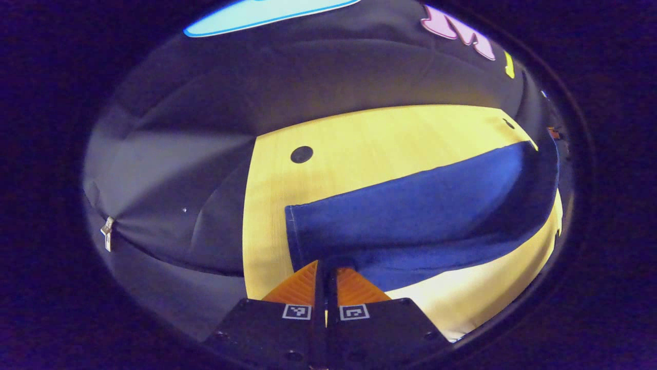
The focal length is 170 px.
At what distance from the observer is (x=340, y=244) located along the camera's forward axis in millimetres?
249

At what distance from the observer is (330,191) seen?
323mm

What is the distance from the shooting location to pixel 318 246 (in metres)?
0.26

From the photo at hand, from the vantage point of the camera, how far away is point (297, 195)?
33.6 cm

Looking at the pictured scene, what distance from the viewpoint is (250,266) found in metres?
0.27

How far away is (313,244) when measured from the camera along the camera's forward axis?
10.20 inches

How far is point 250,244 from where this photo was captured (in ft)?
0.96

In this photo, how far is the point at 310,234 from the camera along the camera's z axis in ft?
0.89

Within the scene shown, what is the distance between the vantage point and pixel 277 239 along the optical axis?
287 mm
